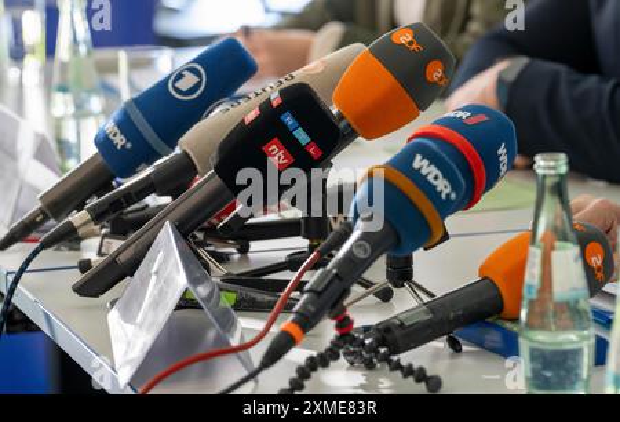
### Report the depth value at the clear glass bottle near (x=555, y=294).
The clear glass bottle near (x=555, y=294) sits about 128.2 centimetres away.

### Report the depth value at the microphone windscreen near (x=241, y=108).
The microphone windscreen near (x=241, y=108) sits about 164.1 centimetres away.

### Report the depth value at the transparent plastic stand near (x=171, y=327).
The transparent plastic stand near (x=171, y=327) sits about 152.3 centimetres away.

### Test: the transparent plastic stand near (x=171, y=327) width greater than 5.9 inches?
nope

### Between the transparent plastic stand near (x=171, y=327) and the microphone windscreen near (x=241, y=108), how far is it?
They're about 23.6 centimetres apart.

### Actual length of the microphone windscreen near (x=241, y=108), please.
That's around 19.4 centimetres.

